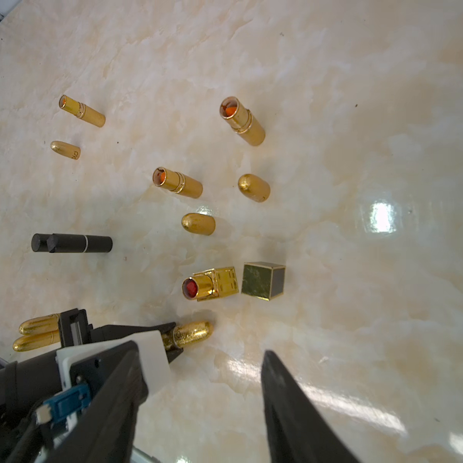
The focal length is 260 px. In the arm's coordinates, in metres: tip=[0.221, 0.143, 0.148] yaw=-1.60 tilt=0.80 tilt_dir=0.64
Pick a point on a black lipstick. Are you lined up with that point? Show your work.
Black lipstick: at (73, 244)
Going straight down, the gripper lands at: (292, 310)
Error right in the picture ≈ -0.228 m
Error up in the picture ≈ 0.051 m
Picture right, in the arm's axes = (cos(yaw), sin(yaw)) = (cos(-1.60), sin(-1.60)) = (-0.029, -1.000)
Picture up, in the arm's axes = (-sin(yaw), cos(yaw)) = (1.000, -0.029)
Move = error right · picture right + error up · picture up = -0.228 · (-0.029, -1.000) + 0.051 · (1.000, -0.029) = (0.058, 0.227) m
Goal = tip + move = (0.221, 0.143) + (0.058, 0.227) = (0.279, 0.370) m
Length of the move = √(0.058² + 0.227²) = 0.234 m
Lined up (within 0.02 m)? 0.234 ≥ 0.02, so no
